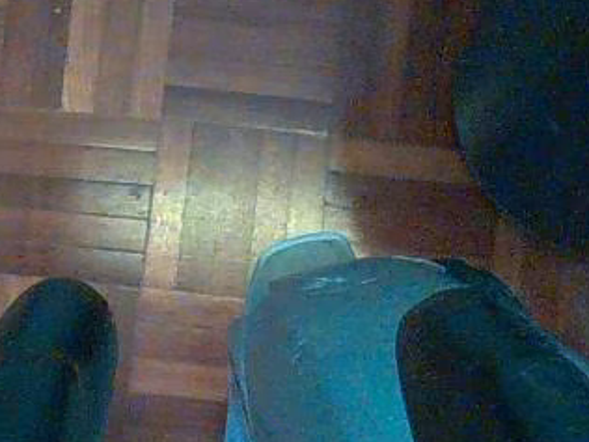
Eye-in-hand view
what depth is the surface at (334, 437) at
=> Looking through the camera, the surface at (334, 437) is about 12.4 centimetres away.
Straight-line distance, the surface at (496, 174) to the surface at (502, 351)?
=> From the surface at (496, 174) to the surface at (502, 351) it is 45.5 centimetres.
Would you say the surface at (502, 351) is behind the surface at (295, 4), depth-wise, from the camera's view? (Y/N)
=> N.
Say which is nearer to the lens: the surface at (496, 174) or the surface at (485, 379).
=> The nearer to the camera, of the surface at (496, 174) and the surface at (485, 379), is the surface at (485, 379).
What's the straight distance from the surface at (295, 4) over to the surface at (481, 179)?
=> Taking depth into account, the surface at (295, 4) and the surface at (481, 179) are 18.8 centimetres apart.
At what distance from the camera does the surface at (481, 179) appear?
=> In camera coordinates, the surface at (481, 179) has a depth of 55.4 centimetres.
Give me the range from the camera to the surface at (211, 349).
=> Looking through the camera, the surface at (211, 349) is about 54.3 centimetres away.
